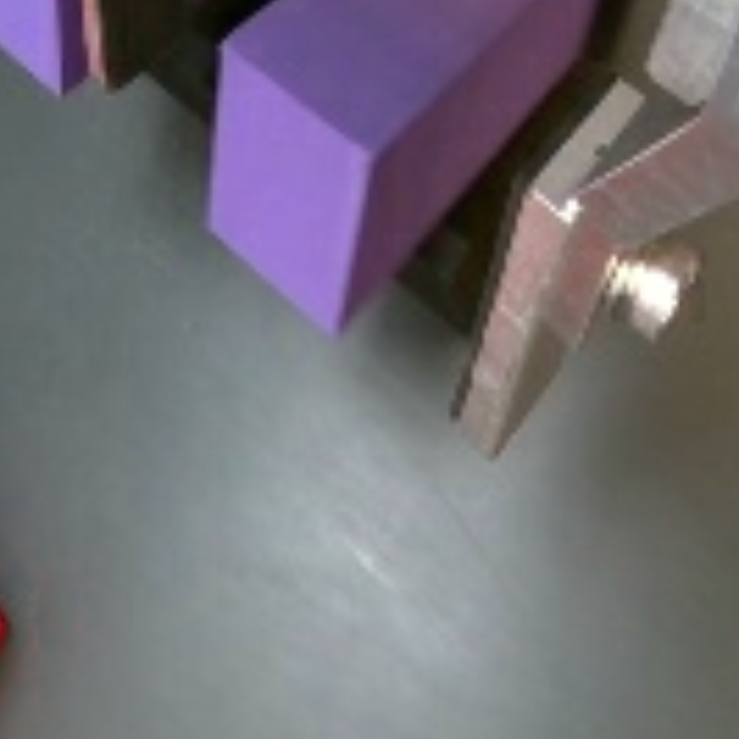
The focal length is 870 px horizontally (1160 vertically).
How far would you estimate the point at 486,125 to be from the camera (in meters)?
0.17

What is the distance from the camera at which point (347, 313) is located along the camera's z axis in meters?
0.15

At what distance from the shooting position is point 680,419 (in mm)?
208

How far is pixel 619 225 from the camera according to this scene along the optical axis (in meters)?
0.11

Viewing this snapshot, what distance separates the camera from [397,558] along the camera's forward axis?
0.22m

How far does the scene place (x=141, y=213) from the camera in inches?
9.51

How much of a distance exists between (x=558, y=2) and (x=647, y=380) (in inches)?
2.75

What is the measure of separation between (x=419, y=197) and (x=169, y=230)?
0.345 ft

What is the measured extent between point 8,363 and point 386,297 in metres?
0.11

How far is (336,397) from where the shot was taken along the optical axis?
0.734 feet

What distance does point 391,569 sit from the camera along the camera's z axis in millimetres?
216

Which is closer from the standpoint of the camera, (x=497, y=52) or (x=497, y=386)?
(x=497, y=386)

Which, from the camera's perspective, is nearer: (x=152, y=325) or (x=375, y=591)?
(x=375, y=591)

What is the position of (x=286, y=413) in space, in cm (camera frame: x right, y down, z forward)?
(-2.2, 0.9, 22.6)

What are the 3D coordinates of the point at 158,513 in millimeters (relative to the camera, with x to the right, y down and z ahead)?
(-57, 29, 229)

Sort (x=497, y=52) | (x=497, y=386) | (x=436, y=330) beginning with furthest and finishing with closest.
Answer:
(x=436, y=330) → (x=497, y=52) → (x=497, y=386)

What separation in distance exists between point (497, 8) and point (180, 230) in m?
0.11

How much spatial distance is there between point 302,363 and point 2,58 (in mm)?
124

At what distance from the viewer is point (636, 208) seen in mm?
111

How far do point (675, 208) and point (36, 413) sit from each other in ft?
0.61

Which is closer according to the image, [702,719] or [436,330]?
[702,719]

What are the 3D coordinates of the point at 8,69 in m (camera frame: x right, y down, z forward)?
(-0.112, -0.070, 0.257)

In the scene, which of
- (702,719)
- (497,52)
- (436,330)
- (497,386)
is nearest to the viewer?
(497,386)
